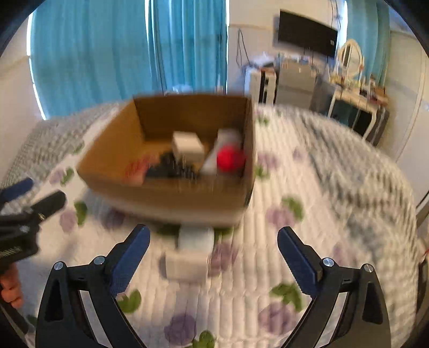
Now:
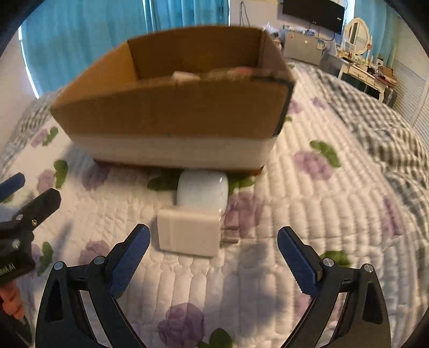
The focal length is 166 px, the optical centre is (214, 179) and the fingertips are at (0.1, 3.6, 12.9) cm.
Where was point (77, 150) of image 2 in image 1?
[93, 195]
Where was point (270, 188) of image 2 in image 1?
[244, 237]
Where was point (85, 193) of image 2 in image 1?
[105, 233]
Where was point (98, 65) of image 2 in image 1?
[110, 129]
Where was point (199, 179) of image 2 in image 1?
[193, 232]
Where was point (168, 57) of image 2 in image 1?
[170, 118]
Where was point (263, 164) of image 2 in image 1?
[240, 220]
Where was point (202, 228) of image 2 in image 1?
[196, 263]
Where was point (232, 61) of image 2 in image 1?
[223, 122]
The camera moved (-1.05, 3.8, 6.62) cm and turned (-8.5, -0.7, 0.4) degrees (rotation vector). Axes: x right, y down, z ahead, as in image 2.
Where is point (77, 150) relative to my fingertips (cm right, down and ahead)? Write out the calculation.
Match in image 1: (93, 195)
Lens distortion: too large to triangulate
Estimated depth ≈ 19.0 cm
Right of the camera ≈ -21.4 cm
Down from the camera ≈ -4.7 cm
From the fingertips = (right, down, depth) − fingertips = (-21.4, -4.7, 19.0) − (0.1, 3.6, 12.9) = (-21.5, -8.3, 6.1) cm
Between the fingers? no
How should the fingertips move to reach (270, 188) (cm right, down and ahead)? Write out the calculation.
Match in image 1: (244, 237)
Lens distortion: small
Without the rotation = (244, 237) rotated by (8.5, 0.7, -0.4) degrees = (245, 210)
Parallax in x = 245 − 270 = -25 px
Pixels from centre = 245 − 214 = 31 px
Depth = (focal length × move right − pixels from centre × move ahead) ÷ parallax = (166 × (-1.05) − 31 × 6.62) ÷ (-25) = (-174.3 − 205.22) ÷ (-25) = -379.52 ÷ (-25) = 15.2 cm
Right of the camera ≈ 5.4 cm
Down from the camera ≈ 0.8 cm
From the fingertips = (right, down, depth) − fingertips = (5.4, 0.8, 15.2) − (0.1, 3.6, 12.9) = (5.3, -2.8, 2.3) cm
Between the fingers? no
